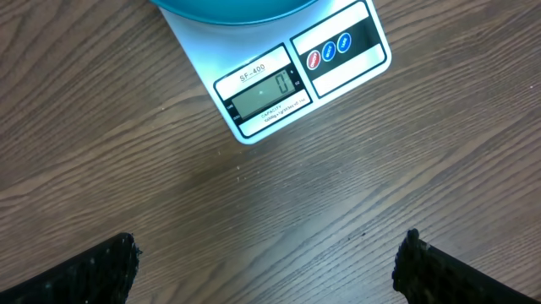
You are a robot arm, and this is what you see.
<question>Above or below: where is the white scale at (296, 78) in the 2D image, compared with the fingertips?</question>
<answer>The white scale at (296, 78) appears above the fingertips in the 2D image.</answer>
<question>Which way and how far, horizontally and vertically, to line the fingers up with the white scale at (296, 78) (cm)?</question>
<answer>Translate 2.1 centimetres right and 2.7 centimetres up.</answer>
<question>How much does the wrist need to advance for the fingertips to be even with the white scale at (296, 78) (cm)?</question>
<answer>Close to 16.5 centimetres.</answer>
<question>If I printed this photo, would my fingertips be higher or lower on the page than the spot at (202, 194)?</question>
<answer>In the photo, the fingertips appear lower than the spot at (202, 194).</answer>
